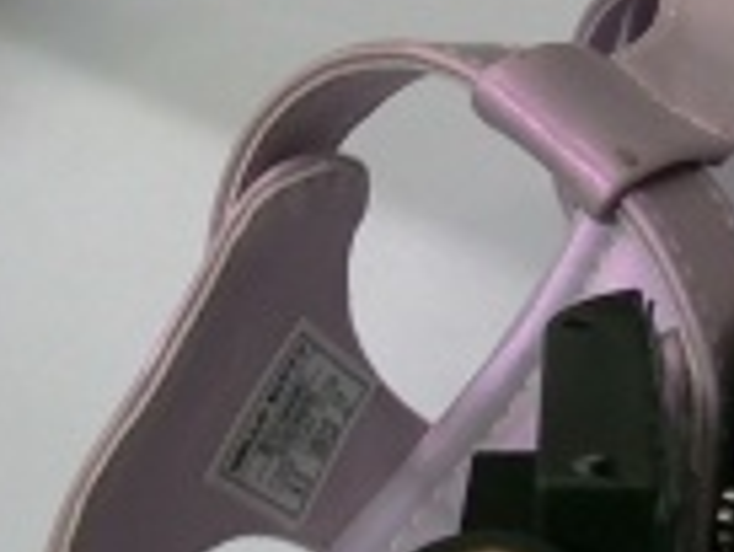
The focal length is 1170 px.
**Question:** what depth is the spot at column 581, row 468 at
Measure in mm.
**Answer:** Approximately 73 millimetres.

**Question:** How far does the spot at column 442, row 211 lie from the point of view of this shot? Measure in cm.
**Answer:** Approximately 21.6 centimetres.

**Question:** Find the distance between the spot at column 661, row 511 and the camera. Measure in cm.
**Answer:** Approximately 7.1 centimetres.

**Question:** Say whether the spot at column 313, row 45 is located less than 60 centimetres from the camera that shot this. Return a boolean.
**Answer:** True

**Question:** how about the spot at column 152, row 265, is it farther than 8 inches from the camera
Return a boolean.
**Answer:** True

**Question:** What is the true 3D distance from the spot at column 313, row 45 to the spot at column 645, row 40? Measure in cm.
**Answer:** Approximately 14.9 centimetres.

